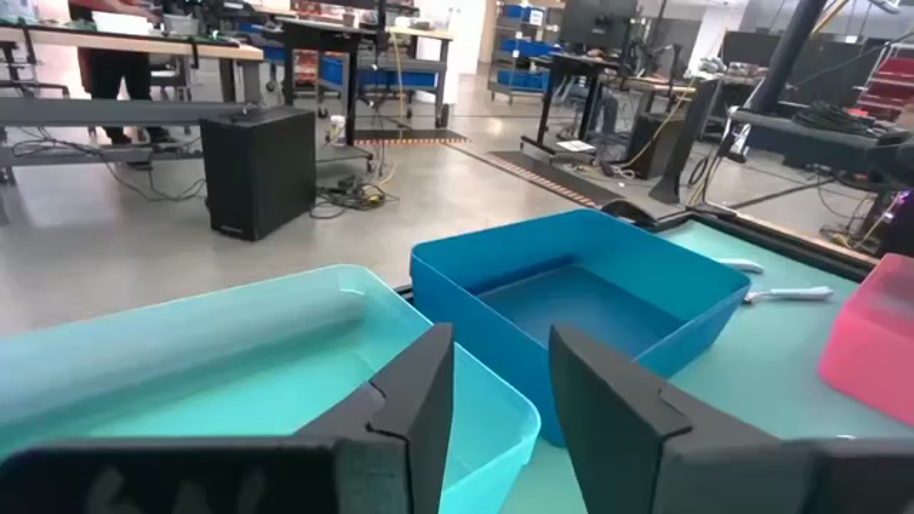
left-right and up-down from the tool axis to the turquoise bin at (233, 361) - 16.7 centimetres to the left, then 11.7 centimetres down
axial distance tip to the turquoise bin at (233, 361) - 17.5 centimetres
